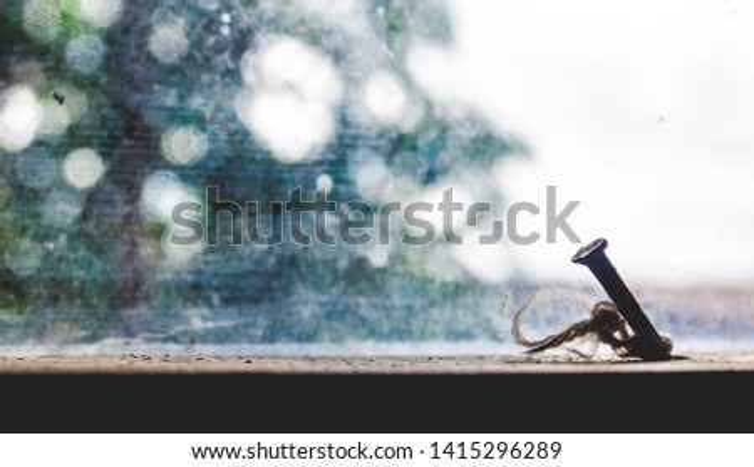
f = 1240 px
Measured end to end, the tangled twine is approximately 7.1 cm.
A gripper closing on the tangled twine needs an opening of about 2.4 cm.
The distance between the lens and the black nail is 51.9 cm.
